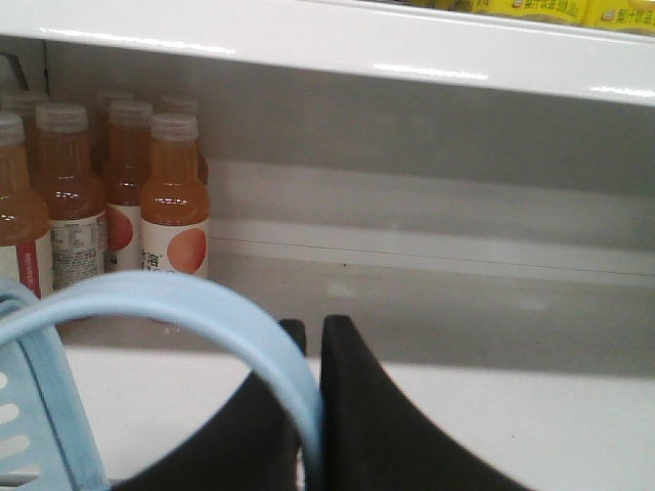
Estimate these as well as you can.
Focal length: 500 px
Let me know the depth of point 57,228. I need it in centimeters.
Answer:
About 46.2 centimeters.
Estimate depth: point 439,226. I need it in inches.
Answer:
I'd estimate 26.0 inches.
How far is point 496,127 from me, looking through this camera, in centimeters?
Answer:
61.1 centimeters or so.
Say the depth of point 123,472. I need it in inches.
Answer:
Roughly 13.4 inches from the viewpoint.
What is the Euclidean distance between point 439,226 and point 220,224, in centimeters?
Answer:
Roughly 28.7 centimeters in a straight line.
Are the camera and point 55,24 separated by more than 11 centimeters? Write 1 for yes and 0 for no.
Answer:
1
